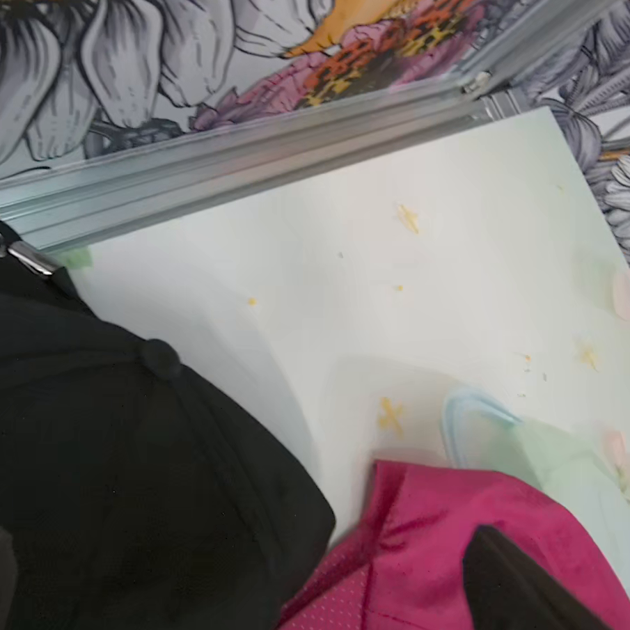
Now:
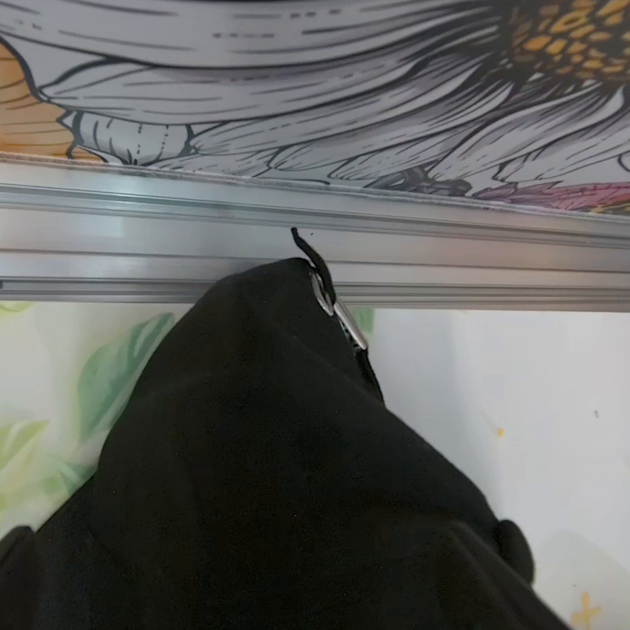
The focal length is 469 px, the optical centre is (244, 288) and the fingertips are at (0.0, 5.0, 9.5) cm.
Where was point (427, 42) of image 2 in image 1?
out of view
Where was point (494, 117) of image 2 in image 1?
[74, 53]
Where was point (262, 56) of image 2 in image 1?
out of view
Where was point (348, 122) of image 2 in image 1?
out of view
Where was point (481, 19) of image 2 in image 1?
out of view
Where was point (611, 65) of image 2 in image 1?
out of view
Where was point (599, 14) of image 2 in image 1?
out of view
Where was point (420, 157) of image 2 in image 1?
[80, 111]
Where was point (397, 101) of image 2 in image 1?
out of view
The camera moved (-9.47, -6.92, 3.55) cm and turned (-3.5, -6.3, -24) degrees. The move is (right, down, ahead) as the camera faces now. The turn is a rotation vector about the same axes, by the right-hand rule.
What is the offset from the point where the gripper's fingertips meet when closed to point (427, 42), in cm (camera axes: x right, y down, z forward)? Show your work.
Same point in image 1: out of view, so can't triangulate
Depth ≈ 12.0 cm
Right of the camera ≈ 4.7 cm
Down from the camera ≈ -5.9 cm
Offset = (right, down, depth) - fingertips = (4.7, -5.9, 12.0) - (0.0, 5.0, 9.5) = (4.7, -10.9, 2.5) cm
Would the fingertips close on that exact spot? no
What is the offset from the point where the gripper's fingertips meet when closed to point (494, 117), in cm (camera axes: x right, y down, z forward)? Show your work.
Same point in image 1: (74, 53)
Lens distortion: small
Corrected for the turn = (74, 53) rotated by (3.5, 6.3, 24) degrees = (240, -17)
Shift in x = 240 - 494 = -254 px
Pixels from centre = 240 - 244 = -4 px
Depth = (focal length × move right - pixels from centre × move ahead) / shift = (469 × (-9.47) - (-4) × 3.55) / (-254) = (-4441.43 - (-14.2)) / (-254) = -4427.23 / (-254) = 17.4 cm
Right of the camera ≈ 9.3 cm
Down from the camera ≈ -6.0 cm
Offset = (right, down, depth) - fingertips = (9.3, -6.0, 17.4) - (0.0, 5.0, 9.5) = (9.3, -11.0, 7.9) cm
Would the fingertips close on that exact spot? no
